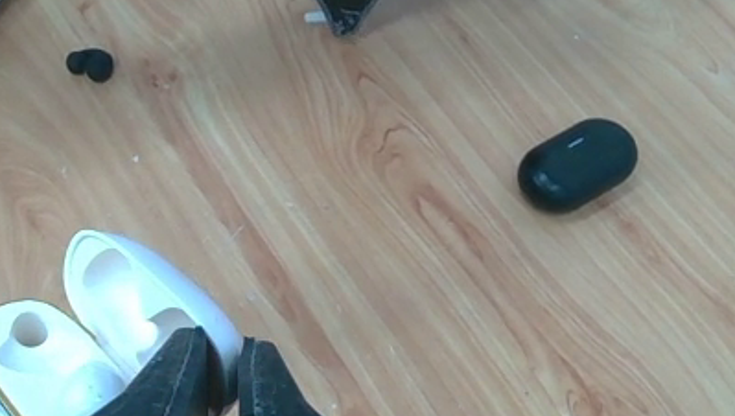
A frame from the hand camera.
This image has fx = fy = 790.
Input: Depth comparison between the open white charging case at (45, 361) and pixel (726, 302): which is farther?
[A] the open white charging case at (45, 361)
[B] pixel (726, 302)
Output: B
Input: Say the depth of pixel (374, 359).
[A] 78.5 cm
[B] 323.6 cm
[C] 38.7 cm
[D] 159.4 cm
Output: C
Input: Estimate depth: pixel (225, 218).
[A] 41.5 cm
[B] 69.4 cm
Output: A
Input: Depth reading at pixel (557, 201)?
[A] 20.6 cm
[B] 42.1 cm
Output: B
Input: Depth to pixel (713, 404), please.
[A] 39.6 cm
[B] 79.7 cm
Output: A
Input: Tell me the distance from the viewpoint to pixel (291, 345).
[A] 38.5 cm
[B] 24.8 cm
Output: A
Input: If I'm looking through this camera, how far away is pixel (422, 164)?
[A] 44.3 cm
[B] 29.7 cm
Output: A
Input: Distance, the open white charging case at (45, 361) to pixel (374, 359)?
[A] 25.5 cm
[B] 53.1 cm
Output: A
